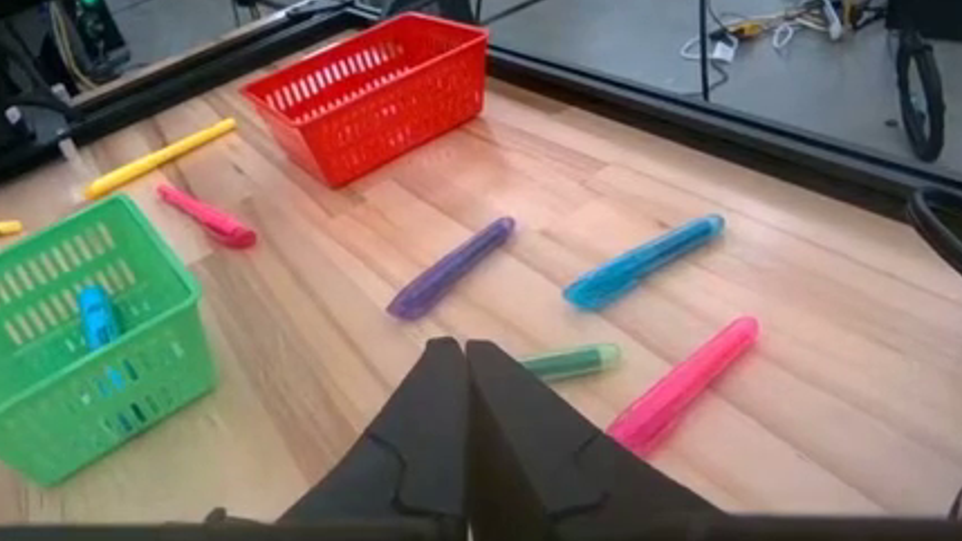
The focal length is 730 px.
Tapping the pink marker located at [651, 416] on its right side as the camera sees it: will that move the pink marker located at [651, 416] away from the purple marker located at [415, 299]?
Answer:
No
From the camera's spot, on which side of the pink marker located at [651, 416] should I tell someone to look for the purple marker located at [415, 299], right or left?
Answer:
Left
